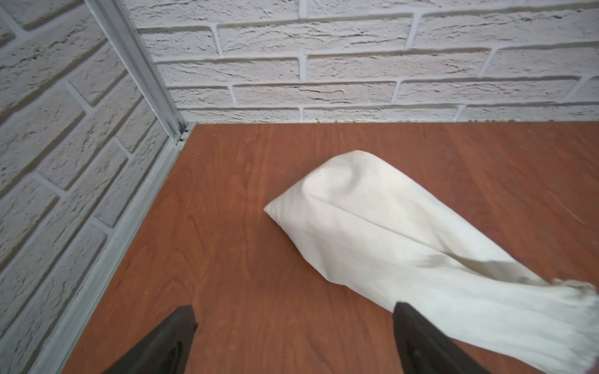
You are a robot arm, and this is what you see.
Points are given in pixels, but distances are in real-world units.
> How far is point x=86, y=321 away from point x=171, y=179?
roughly 21.6 cm
> How much further from the lens than point x=523, y=288 is point x=392, y=146?
roughly 20.1 cm
> Of point x=344, y=88 and point x=267, y=353, is the latter farther from the camera?
no
> Identify the one closer to the camera: point x=86, y=321 or point x=171, y=179.
point x=86, y=321
> Point x=344, y=88 to point x=392, y=146, how far?
roughly 13.9 cm
